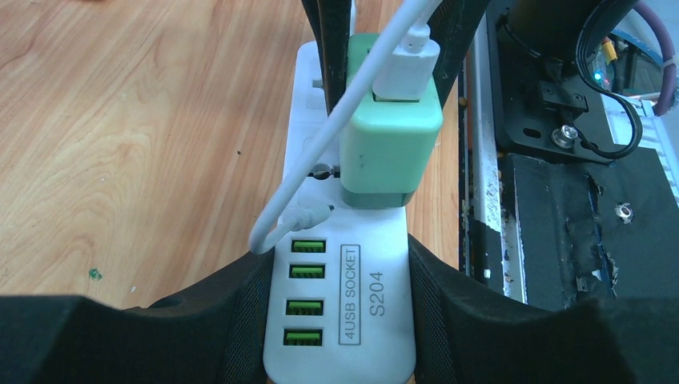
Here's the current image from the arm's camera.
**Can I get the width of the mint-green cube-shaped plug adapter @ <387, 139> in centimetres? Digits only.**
2.7

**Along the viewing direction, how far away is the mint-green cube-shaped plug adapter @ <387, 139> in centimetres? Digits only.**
9.4

